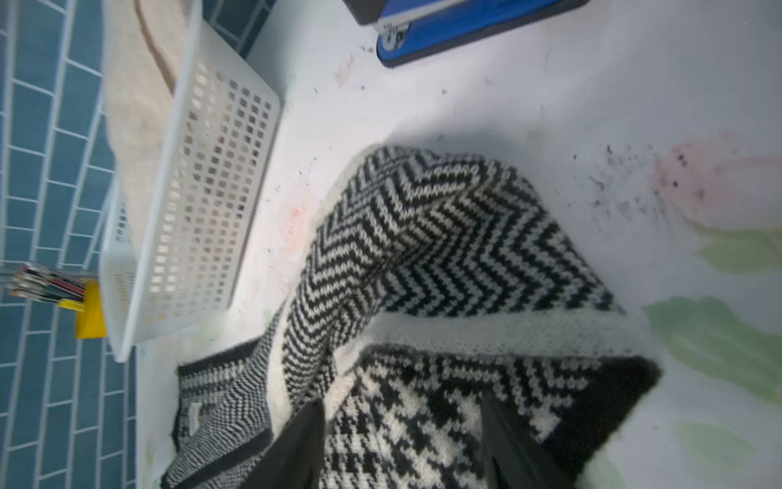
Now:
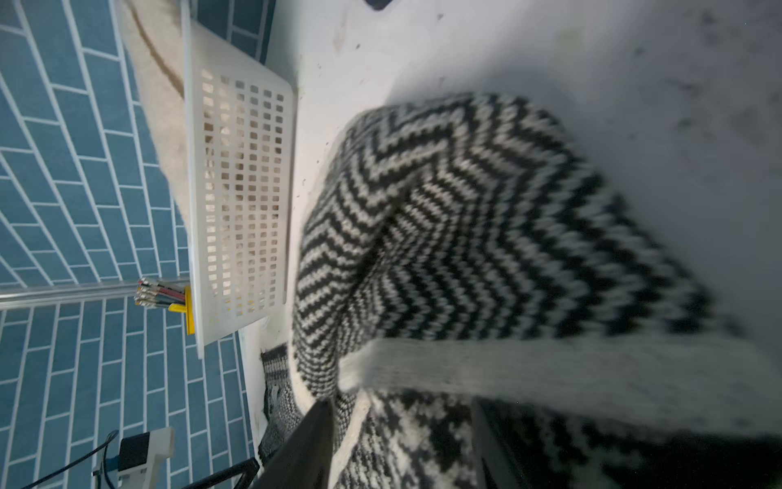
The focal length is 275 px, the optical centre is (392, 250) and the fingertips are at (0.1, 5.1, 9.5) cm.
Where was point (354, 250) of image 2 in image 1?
[377, 252]
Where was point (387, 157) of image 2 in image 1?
[422, 186]
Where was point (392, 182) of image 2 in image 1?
[421, 204]
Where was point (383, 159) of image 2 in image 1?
[418, 187]
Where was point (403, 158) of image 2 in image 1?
[434, 189]
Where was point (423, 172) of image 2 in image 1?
[438, 202]
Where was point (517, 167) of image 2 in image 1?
[507, 209]
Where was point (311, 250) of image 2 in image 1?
[338, 247]
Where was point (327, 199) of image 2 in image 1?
[357, 208]
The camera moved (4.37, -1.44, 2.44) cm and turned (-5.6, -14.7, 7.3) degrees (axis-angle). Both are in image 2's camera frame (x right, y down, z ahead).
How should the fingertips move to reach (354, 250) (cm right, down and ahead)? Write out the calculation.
Match in image 1: (377, 252)
Lens distortion: small
With the camera's turn undone = (377, 252) rotated by (5.6, 14.7, -7.3) degrees = (447, 222)
Shift in x = 447 - 354 = 93 px
Pixels from centre = 447 - 392 = 55 px
Depth = (focal length · move right - pixels from centre · move ahead) / shift = (275 · 4.37 - 55 · 2.44) / 93 = (1201.75 - 134.2) / 93 = 1067.55 / 93 = 11.5 cm
Right of the camera = (x - centre x) · depth / focal length = (354 - 392) · 11.5 / 275 = -1.6 cm
Down from the camera = (y - centre y) · depth / focal length = (250 - 250) · 11.5 / 275 = 0.0 cm
From the fingertips = (right, down, depth) - fingertips = (-1.6, 0.0, 11.5) - (0.1, 5.1, 9.5) = (-1.7, -5.1, 2.0) cm
Is that point where the fingertips would close? no
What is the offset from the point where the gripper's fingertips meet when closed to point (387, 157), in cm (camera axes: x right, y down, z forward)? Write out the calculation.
Match in image 1: (422, 186)
Lens distortion: small
With the camera's turn undone = (422, 186) rotated by (5.6, 14.7, -7.3) degrees = (488, 144)
Shift in x = 488 - 387 = 101 px
Pixels from centre = 488 - 392 = 96 px
Depth = (focal length · move right - pixels from centre · move ahead) / shift = (275 · 4.37 - 96 · 2.44) / 101 = (1201.75 - 234.24) / 101 = 967.51 / 101 = 9.6 cm
Right of the camera ≈ -0.2 cm
Down from the camera ≈ -3.0 cm
From the fingertips = (right, down, depth) - fingertips = (-0.2, -3.0, 9.6) - (0.1, 5.1, 9.5) = (-0.3, -8.1, 0.1) cm
Is that point where the fingertips would close? no
